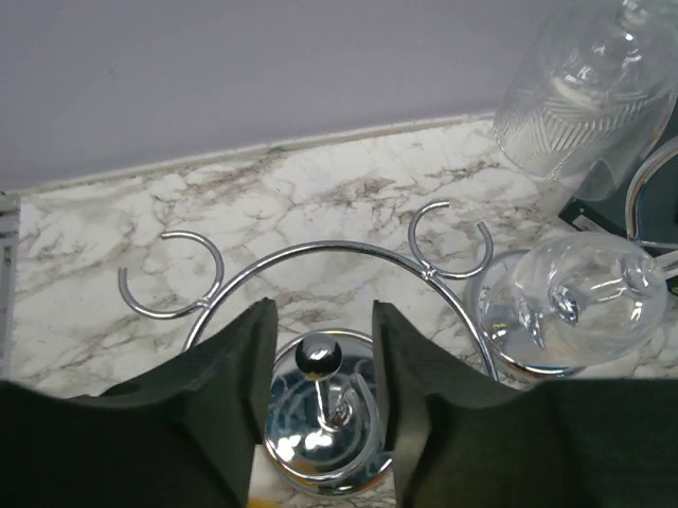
(1) In gripper-forward terms, how far away is the curled rack hook @ [159, 314] from the tips?
(A) 14.4cm
(B) 30.0cm
(C) 62.6cm
(D) 6.9cm
Solution: (A) 14.4cm
(2) Sideways distance, fingertips to the curled rack hook @ [159, 314]?
(A) 17.8cm right
(B) 17.8cm left
Solution: (B) 17.8cm left
